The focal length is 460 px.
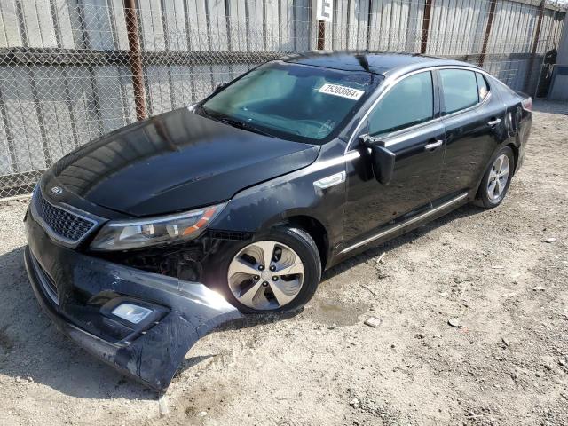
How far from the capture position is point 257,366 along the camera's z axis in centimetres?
271

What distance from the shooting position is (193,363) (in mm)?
2705

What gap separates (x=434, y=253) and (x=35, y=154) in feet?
14.2

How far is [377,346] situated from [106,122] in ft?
13.8

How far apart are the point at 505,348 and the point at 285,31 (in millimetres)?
5695

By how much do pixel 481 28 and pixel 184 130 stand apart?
998cm

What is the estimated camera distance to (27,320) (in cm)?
302

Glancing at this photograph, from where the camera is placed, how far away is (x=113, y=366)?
7.96ft

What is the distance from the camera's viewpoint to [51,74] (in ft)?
16.4

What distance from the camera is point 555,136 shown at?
8.63 metres

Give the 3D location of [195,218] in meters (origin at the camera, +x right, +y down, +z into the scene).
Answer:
(-0.49, 0.03, 2.57)

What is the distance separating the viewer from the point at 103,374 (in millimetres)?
2588

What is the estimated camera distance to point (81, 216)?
2.55 metres

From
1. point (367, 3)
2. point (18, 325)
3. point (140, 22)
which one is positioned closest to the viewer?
point (18, 325)

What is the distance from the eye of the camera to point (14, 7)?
4637 millimetres

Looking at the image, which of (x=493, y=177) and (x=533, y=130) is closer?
(x=493, y=177)

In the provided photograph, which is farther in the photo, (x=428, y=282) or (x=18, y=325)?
(x=428, y=282)

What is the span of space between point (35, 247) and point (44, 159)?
2820 mm

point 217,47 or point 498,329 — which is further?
point 217,47

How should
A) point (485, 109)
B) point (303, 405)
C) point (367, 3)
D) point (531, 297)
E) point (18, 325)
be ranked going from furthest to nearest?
1. point (367, 3)
2. point (485, 109)
3. point (531, 297)
4. point (18, 325)
5. point (303, 405)

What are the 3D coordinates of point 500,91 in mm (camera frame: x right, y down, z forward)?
(2231, -1251, 4781)

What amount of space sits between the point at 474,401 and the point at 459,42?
383 inches

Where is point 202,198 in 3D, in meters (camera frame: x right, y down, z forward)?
(-0.46, -0.08, 2.62)
